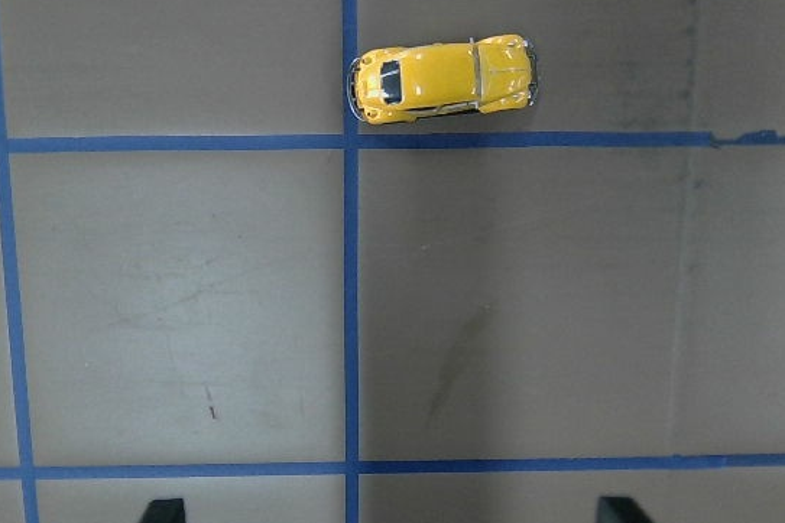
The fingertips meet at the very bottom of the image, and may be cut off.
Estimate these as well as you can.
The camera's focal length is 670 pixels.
**Where does the car at (395, 85) sit relative to the end effector, in its frame, along all three axes, in centimetres?**
right 2.0 centimetres, up 14.5 centimetres and forward 27.8 centimetres

